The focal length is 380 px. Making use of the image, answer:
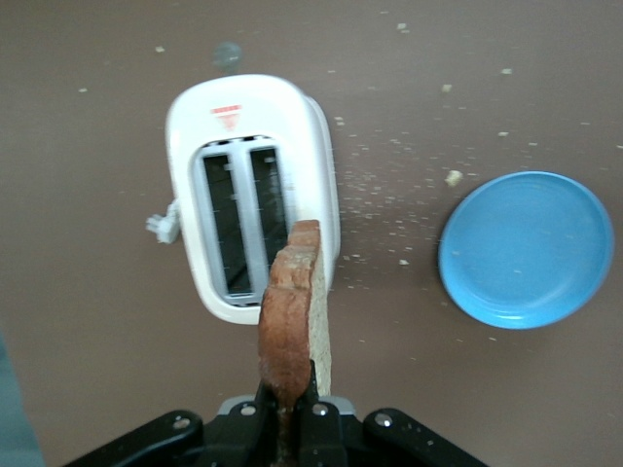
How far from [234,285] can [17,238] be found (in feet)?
1.311

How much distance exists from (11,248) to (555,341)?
2.521 feet

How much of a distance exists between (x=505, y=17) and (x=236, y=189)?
0.358 meters

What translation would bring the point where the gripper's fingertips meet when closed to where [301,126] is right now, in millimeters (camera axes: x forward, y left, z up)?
(145, 1, 153)

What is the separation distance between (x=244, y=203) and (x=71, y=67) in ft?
1.105

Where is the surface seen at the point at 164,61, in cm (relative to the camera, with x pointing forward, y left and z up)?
(45.7, 18.3, 21.5)

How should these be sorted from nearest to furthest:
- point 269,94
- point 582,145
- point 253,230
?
point 269,94
point 253,230
point 582,145

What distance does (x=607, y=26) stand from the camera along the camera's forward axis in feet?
1.347

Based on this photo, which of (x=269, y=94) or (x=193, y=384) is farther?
(x=193, y=384)

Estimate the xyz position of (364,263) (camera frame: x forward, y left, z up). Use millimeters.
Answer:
(498, -66, -34)

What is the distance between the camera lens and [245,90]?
30.2cm

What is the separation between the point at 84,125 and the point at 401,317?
0.489 metres

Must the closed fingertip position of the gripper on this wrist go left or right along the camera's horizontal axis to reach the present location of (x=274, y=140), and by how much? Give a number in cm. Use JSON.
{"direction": "left", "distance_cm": 2.3}

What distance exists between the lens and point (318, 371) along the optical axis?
0.164 metres

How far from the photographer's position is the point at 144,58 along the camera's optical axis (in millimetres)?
458

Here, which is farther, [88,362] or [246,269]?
[88,362]

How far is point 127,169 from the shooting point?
0.493 meters

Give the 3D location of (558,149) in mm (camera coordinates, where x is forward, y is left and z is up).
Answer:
(444, -289, 105)

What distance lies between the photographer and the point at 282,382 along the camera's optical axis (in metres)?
0.124

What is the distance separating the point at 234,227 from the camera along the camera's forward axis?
0.338 metres

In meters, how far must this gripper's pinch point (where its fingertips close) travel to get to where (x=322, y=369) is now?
0.019

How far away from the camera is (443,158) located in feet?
1.501

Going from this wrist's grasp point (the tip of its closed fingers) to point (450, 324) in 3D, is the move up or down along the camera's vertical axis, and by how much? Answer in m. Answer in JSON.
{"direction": "down", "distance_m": 0.055}

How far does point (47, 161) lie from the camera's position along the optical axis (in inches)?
19.70

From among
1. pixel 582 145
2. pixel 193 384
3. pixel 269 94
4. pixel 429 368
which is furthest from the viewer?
pixel 193 384

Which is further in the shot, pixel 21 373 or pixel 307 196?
pixel 21 373

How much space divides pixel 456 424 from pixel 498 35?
1.687 ft
